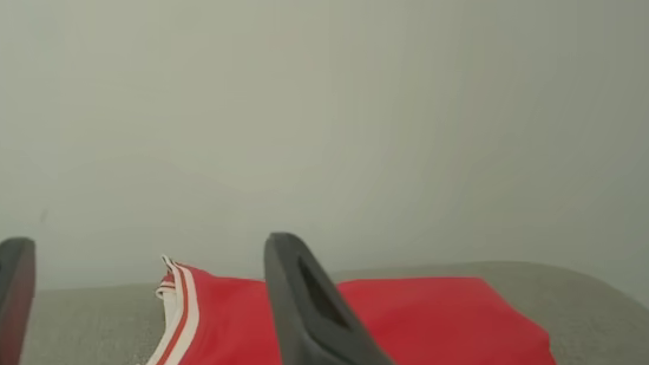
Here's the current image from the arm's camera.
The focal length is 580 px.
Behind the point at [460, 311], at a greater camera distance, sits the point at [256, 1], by 105 millimetres.
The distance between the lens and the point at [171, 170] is 520 millimetres.
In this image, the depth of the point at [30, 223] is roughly 505 millimetres.
